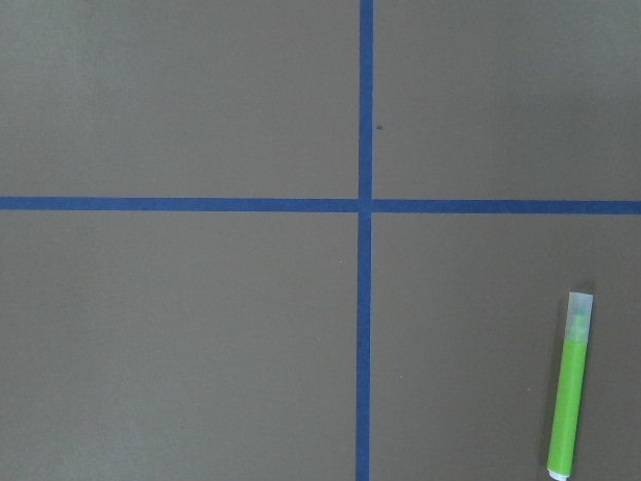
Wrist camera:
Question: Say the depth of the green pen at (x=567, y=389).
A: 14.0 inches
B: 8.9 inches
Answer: A

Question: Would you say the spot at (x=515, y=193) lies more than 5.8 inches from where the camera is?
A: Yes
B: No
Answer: A

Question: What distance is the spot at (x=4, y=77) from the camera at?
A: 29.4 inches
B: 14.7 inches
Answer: B

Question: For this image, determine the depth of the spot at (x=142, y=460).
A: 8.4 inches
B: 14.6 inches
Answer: B

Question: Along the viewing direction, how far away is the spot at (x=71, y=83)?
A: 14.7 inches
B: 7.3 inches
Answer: A

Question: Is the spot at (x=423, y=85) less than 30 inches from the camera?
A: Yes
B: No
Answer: A

